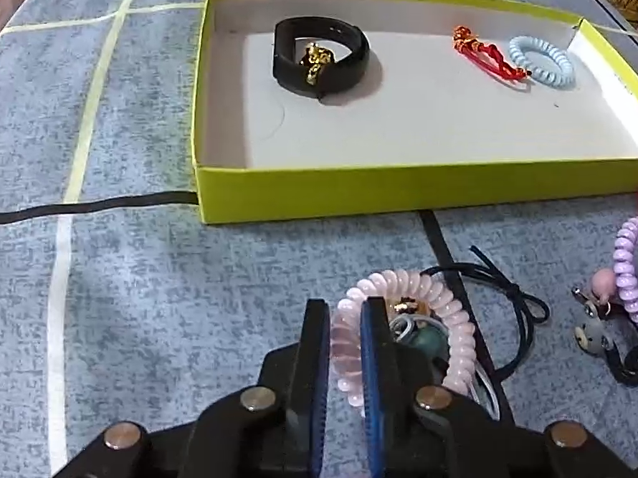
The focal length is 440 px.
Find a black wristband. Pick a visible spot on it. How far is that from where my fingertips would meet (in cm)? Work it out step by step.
Where the fingertips would meet: at (342, 312), depth ≈ 13.1 cm
Black wristband: at (315, 74), depth ≈ 20.9 cm
Forward = object depth - fingertip depth = 20.9 - 13.1 = 7.8 cm
Right of the fingertips ≈ -1.3 cm
Down from the fingertips ≈ -9.5 cm
Total distance = sqrt(forward^2 + right^2 + down^2) = sqrt(7.8^2 + (-1.3)^2 + (-9.5)^2) = 12.4 cm
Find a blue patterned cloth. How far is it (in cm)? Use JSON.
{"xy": [40, 327], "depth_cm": 12.9}
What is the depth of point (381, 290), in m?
0.139
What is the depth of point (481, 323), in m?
0.161
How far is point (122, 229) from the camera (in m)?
0.161
